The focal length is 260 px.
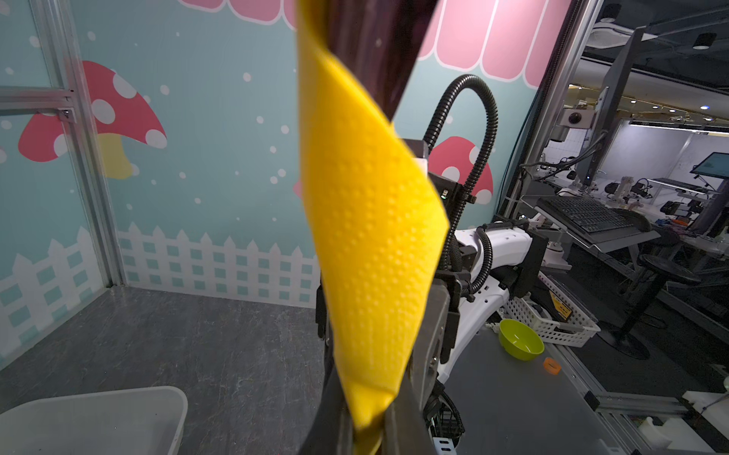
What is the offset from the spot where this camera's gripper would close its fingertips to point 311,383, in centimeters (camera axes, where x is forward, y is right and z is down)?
(44.1, -12.1, 27.0)

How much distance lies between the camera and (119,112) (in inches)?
21.98

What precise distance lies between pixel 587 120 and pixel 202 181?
2.935ft

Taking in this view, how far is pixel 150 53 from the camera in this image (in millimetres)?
519

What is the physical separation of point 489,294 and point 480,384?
0.274m

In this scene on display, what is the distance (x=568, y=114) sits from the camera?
22.75 inches

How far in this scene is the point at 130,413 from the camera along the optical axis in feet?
1.356

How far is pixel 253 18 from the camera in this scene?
504 mm

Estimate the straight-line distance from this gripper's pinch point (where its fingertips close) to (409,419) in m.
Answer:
0.033

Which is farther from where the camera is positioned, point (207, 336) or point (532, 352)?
point (532, 352)

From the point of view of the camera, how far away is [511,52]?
55.3 centimetres

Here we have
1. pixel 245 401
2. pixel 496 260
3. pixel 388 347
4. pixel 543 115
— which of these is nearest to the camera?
pixel 388 347

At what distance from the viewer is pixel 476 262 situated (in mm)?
364

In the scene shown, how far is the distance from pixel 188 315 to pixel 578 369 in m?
1.030

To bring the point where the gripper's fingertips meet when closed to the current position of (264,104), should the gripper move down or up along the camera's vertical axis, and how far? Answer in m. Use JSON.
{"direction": "up", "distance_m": 0.290}

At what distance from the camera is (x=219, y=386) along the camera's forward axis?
0.497 m

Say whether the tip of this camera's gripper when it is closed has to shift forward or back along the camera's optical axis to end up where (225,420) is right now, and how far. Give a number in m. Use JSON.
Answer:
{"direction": "forward", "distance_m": 0.356}

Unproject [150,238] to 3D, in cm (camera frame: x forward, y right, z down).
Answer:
(67.5, -58.2, 4.6)

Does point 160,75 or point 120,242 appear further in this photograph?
point 120,242

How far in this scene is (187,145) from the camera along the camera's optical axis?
1.935ft

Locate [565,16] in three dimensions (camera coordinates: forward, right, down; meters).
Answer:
(0.534, 0.412, -0.401)

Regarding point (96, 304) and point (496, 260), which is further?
point (96, 304)

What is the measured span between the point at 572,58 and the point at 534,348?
0.658 m

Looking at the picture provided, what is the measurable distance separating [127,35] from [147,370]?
2.043 ft

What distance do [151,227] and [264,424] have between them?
0.543 m

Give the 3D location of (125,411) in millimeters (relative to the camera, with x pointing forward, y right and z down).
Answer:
(410, -393, 289)

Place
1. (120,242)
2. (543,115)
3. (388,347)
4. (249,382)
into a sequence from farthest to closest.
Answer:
(120,242)
(543,115)
(249,382)
(388,347)
